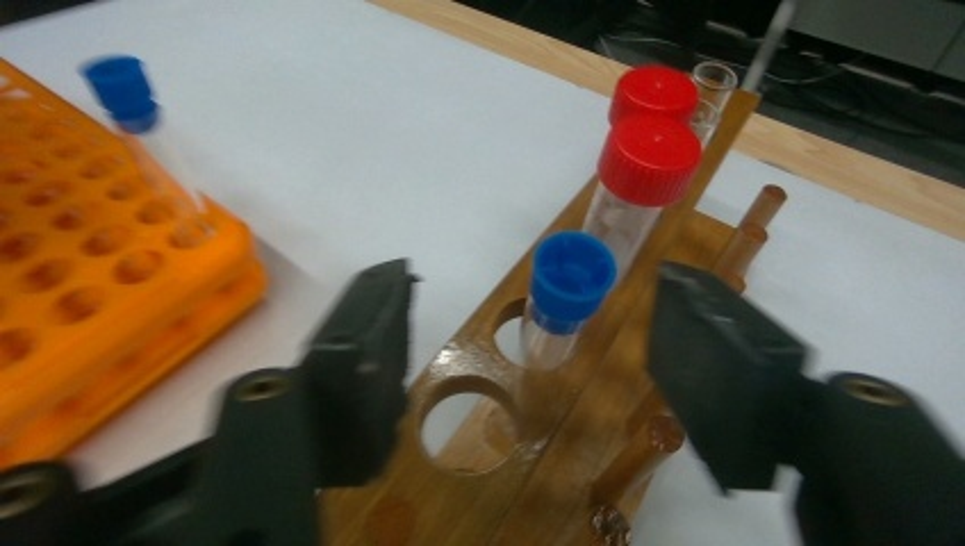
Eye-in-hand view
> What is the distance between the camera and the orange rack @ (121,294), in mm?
174 mm
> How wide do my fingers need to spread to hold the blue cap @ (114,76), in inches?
0.6 in
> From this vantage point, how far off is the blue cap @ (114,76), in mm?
144 mm
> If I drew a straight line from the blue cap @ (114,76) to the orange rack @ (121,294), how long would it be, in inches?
3.0 in
